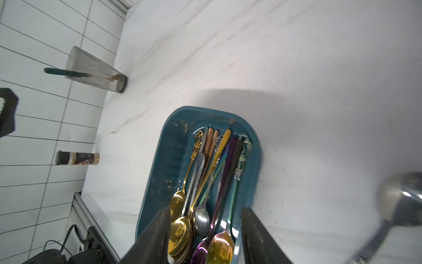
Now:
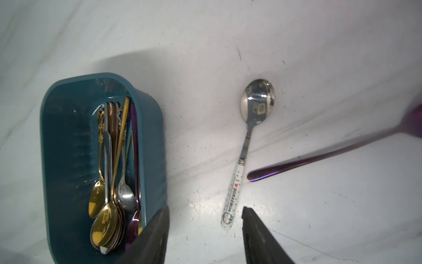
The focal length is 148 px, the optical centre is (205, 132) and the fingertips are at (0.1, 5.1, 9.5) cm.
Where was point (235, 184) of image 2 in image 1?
out of view
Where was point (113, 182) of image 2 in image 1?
[194, 201]
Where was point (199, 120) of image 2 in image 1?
[307, 182]
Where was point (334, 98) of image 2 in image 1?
out of view
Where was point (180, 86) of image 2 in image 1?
[292, 138]
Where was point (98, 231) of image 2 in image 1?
[171, 240]
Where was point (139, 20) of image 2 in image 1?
[261, 63]
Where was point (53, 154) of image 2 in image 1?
[160, 159]
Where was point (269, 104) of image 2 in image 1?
out of view
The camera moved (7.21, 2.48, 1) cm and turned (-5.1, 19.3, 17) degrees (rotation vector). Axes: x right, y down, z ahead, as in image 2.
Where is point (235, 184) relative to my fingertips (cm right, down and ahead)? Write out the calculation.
In image 1: out of view, so can't triangulate
Estimated depth ≈ 18.4 cm
Right of the camera ≈ 3.7 cm
Down from the camera ≈ 6.1 cm
Offset = (right, down, depth) - fingertips = (3.7, 6.1, 18.4) - (0.1, 5.1, 9.5) = (3.6, 1.0, 8.9) cm
Between the fingers? no
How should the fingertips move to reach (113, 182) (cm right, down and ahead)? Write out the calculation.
In image 1: (194, 201)
Lens distortion: small
Corrected for the turn = (194, 201) rotated by (5.1, -19.3, -17) degrees = (163, 197)
Parallax in x = 163 - 113 = 50 px
Pixels from centre = 163 - 205 = -42 px
Depth = (focal length · move right - pixels from centre · move ahead) / parallax = (148 · 7.21 - (-42) · 1) / 50 = (1067.08 - (-42)) / 50 = 1109.08 / 50 = 22.2 cm
Right of the camera ≈ -13.8 cm
Down from the camera ≈ 7.1 cm
Offset = (right, down, depth) - fingertips = (-13.8, 7.1, 22.2) - (0.1, 5.1, 9.5) = (-13.9, 2.0, 12.7) cm
Between the fingers? no
